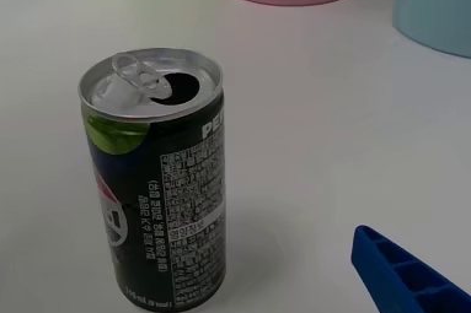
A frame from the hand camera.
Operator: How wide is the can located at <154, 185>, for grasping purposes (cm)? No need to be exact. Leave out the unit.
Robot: 5
